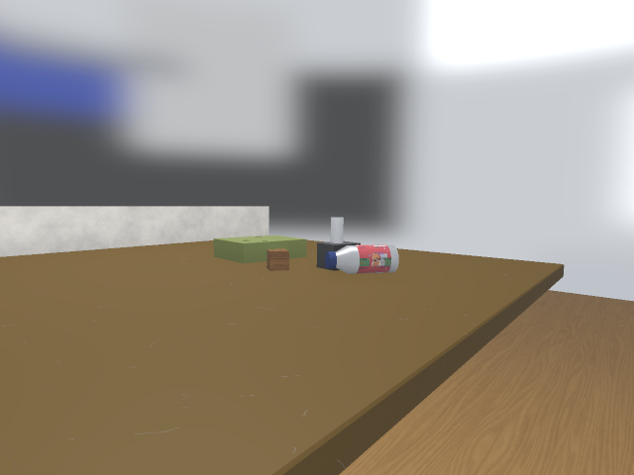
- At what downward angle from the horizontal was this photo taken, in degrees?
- 5°
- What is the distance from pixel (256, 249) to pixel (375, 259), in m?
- 0.267 m
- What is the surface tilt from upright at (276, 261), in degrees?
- 0°
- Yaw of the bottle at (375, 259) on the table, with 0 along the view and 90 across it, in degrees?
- 75°
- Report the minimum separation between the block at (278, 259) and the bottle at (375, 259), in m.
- 0.070 m
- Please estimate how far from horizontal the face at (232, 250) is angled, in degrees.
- 90°
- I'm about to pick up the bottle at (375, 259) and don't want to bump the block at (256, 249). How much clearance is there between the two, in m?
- 0.180 m
